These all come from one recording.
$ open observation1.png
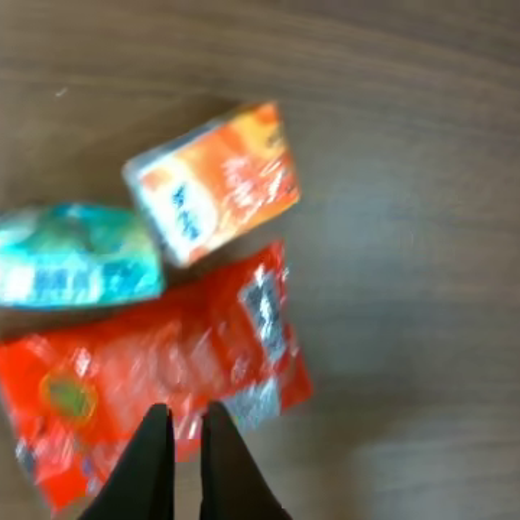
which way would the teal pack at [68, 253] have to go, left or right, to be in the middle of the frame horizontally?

right

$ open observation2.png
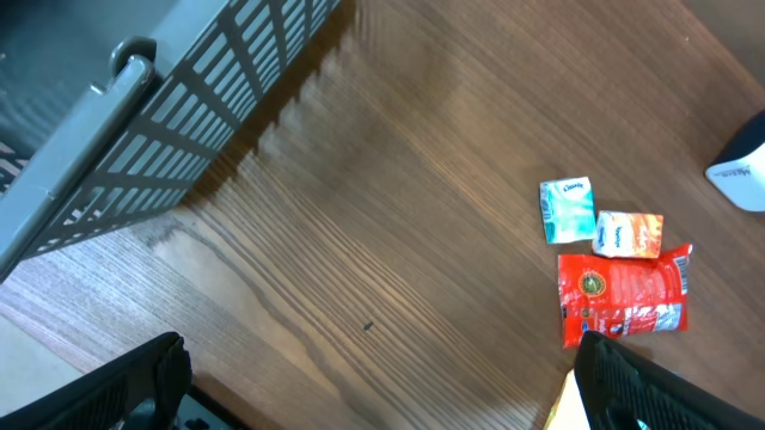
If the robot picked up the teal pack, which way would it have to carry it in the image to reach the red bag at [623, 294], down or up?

down

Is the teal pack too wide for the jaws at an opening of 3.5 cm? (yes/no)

yes

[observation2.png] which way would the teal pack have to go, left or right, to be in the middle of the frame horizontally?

left

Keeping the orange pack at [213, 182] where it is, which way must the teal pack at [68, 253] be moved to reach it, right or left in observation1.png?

right

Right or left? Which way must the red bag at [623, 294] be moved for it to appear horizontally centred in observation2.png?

left

